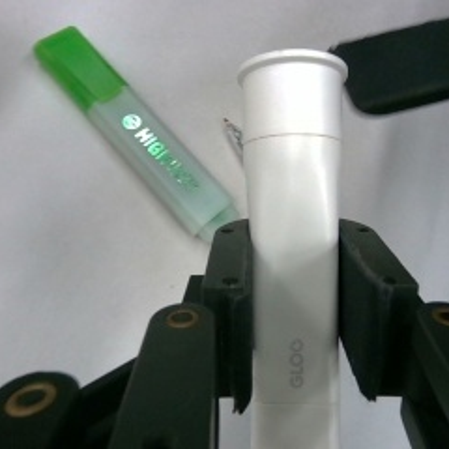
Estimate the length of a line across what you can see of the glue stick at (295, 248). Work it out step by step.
True span ≈ 1.7 cm
Endpoints: (253, 248), (337, 248)
Apparent span = 337 - 253 = 84 px
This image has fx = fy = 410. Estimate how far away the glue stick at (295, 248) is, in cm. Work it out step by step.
Depth = focal length × true span / apparent span = 410 × 1.7 / 84 = 8.3 cm
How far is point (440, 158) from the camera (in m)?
0.250
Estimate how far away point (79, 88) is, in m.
0.184
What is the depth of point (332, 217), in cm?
8.0
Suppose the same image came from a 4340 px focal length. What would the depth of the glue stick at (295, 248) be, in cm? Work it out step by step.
Depth = focal length × true span / apparent span = 4340 × 1.7 / 84 = 87.8 cm
